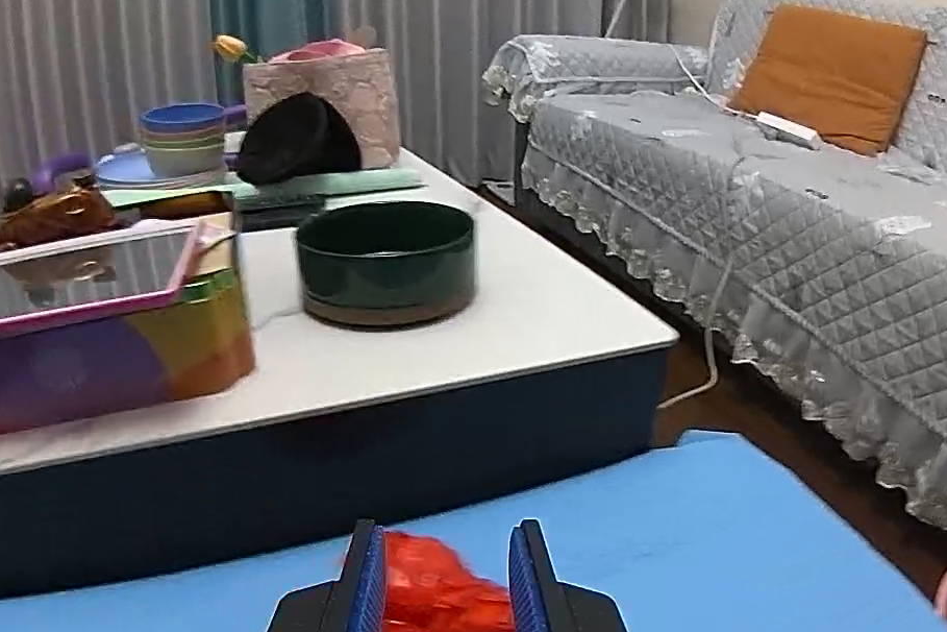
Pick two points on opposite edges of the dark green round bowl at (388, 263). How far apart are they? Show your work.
Actual size ≈ 13.1 cm
Edge pixels: (298, 270), (475, 261)
Apparent size = sqrt((475 - 298)^2 + (270 - 261)^2) = 177 px
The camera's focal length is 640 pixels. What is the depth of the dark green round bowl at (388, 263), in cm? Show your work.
Distance from the camera = focal length * actual size / apparent size = 640 * 13.1 / 177 = 47.4 cm
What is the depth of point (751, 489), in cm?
45.1
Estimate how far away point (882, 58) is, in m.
1.15
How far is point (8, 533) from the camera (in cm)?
34.3
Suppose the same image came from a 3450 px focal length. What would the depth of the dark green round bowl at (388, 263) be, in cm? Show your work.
Distance from the camera = focal length * actual size / apparent size = 3450 * 13.1 / 177 = 255.3 cm
